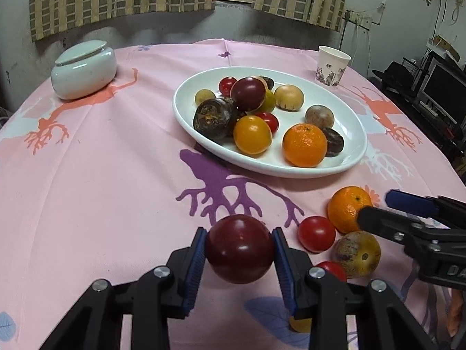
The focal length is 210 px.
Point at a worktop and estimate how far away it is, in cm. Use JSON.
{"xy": [101, 173], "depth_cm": 18.1}
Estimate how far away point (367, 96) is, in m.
0.398
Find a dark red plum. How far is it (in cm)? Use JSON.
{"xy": [239, 248], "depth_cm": 9.8}
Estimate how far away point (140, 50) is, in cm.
42.9
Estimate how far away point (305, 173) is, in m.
0.172
